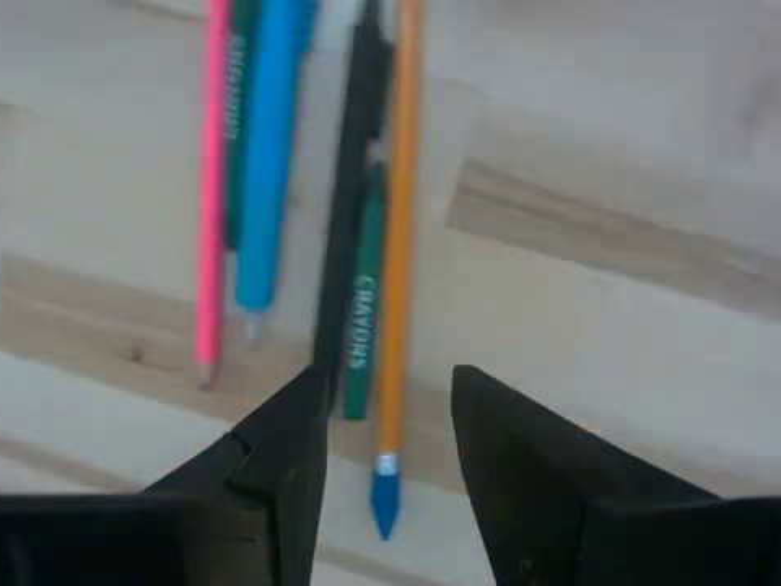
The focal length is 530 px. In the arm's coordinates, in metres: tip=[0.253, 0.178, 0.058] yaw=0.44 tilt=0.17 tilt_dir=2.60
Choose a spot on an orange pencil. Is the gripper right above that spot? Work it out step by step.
Orange pencil: at (396, 244)
Going straight down, the gripper lands at: (394, 308)
Gap right in the image ≈ 0.001 m
Gap up in the image ≈ 0.021 m
Image right, in the arm's axes = (cos(yaw), sin(yaw)) = (cos(0.44), sin(0.44)) = (0.905, 0.426)
Image up, in the arm's axes = (-sin(yaw), cos(yaw)) = (-0.426, 0.905)
Move = gap right · image right + gap up · image up = 0.001 · (0.905, 0.426) + 0.021 · (-0.426, 0.905) = (-0.008, 0.019) m
Target = tip + move = (0.253, 0.178) + (-0.008, 0.019) = (0.245, 0.197) m
Distance to move = √((-0.008)² + 0.019²) = 0.021 m
Lined up (within 0.02 m)? 0.021 ≥ 0.02, so no
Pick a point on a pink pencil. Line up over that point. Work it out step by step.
Pink pencil: at (212, 173)
Going straight down, the gripper lands at: (394, 308)
Gap right in the image ≈ -0.060 m
Gap up in the image ≈ 0.044 m
Image right, in the arm's axes = (cos(yaw), sin(yaw)) = (cos(0.44), sin(0.44)) = (0.905, 0.426)
Image up, in the arm's axes = (-sin(yaw), cos(yaw)) = (-0.426, 0.905)
Move = gap right · image right + gap up · image up = -0.060 · (0.905, 0.426) + 0.044 · (-0.426, 0.905) = (-0.073, 0.014) m
Target = tip + move = (0.253, 0.178) + (-0.073, 0.014) = (0.180, 0.192) m
Distance to move = √((-0.073)² + 0.014²) = 0.074 m
Already lined up (within 0.02 m)? 0.074 ≥ 0.02, so no
